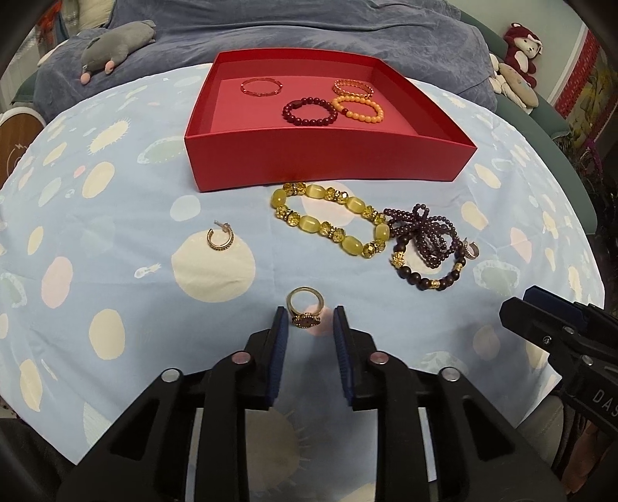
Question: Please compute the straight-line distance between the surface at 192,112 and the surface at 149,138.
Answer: 106 millimetres

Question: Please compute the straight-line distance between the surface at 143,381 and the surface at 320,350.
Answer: 106 millimetres

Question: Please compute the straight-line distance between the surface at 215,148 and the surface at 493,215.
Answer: 266 millimetres

